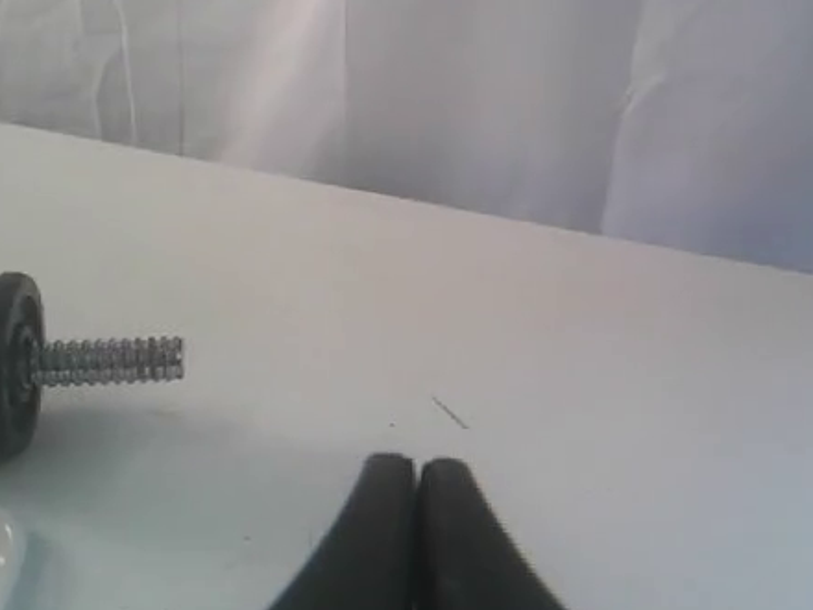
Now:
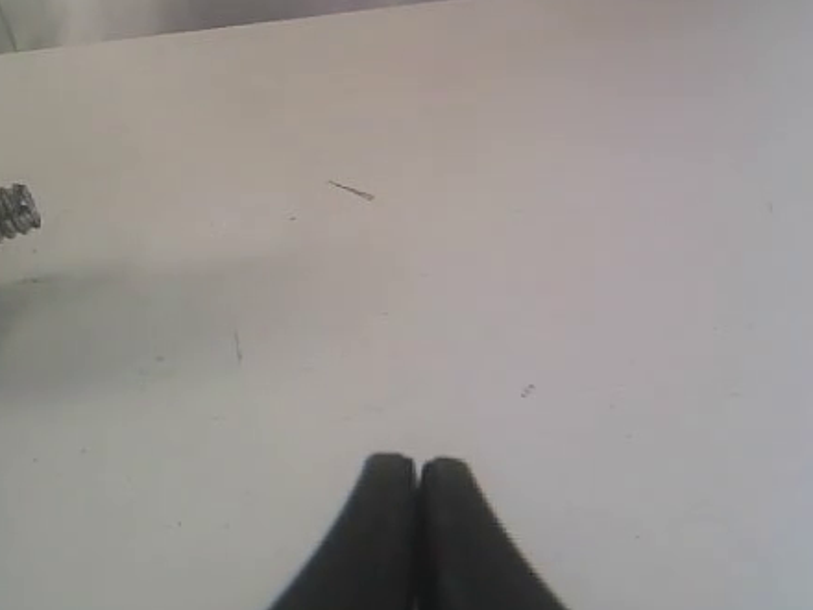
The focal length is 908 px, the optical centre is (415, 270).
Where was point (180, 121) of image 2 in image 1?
[315, 282]
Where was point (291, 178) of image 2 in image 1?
[401, 381]
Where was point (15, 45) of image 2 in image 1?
[184, 140]
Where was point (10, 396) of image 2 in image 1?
[113, 529]
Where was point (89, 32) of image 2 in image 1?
[251, 151]
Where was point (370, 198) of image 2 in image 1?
[468, 430]
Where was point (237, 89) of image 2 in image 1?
[371, 265]
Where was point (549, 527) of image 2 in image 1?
out of view
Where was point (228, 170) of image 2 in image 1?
[347, 352]
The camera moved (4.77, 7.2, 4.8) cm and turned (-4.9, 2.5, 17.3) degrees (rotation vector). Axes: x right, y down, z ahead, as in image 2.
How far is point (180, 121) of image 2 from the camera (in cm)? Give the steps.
Match in image 1: (315, 282)
Lens distortion: small
Without the rotation = (315, 282) rotated by (4.9, -2.5, -17.3) degrees = (272, 241)
Parallax in y = 241 − 121 = 120 px
Pixels from centre = 241 − 270 = -29 px
Depth = (focal length × move down − pixels from centre × move ahead) ÷ parallax = (908 × 7.2 − (-29) × 4.8) ÷ 120 = (6537.6 − (-139.2)) ÷ 120 = 6676.8 ÷ 120 = 55.6 cm
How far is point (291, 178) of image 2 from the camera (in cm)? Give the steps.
Match in image 1: (401, 381)
Lens distortion: small
Without the rotation = (401, 381) rotated by (4.9, -2.5, -17.3) degrees = (384, 309)
Parallax in y = 309 − 178 = 131 px
Pixels from centre = 309 − 270 = 39 px
Depth = (focal length × move down − pixels from centre × move ahead) ÷ parallax = (908 × 7.2 − 39 × 4.8) ÷ 131 = (6537.6 − 187.2) ÷ 131 = 6350.4 ÷ 131 = 48.5 cm
